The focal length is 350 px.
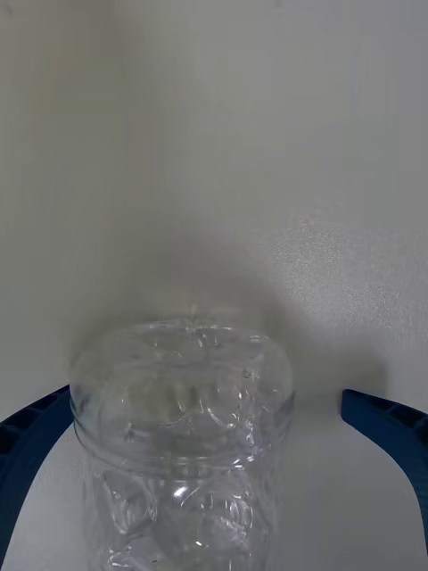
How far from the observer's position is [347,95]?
0.396 ft

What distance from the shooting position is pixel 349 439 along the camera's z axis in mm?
136

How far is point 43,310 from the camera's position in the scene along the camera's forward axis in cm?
13.4

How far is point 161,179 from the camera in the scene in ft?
0.407

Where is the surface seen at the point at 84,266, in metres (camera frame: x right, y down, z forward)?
(-0.048, -0.008, 0.131)

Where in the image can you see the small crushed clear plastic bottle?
[184,446]

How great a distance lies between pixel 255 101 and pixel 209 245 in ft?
0.176

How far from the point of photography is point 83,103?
0.126 metres

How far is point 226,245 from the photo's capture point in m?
0.126

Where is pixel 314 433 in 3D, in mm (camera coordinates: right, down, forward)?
(40, 57, 137)

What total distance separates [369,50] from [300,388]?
123mm

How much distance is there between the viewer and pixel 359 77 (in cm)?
11.9

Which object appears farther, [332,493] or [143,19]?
[332,493]

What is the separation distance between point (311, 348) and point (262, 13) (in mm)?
119

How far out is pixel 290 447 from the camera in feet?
0.453
